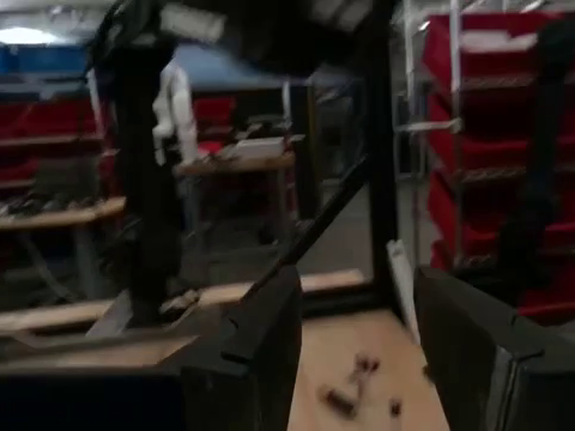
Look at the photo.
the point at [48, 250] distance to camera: 9.5 feet.
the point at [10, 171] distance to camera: 10.7 feet.
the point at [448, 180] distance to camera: 5.0 feet.
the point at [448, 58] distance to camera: 4.5 feet.
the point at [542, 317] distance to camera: 5.1 feet.
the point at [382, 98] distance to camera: 1.8 feet.
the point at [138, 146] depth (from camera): 1.7 feet.
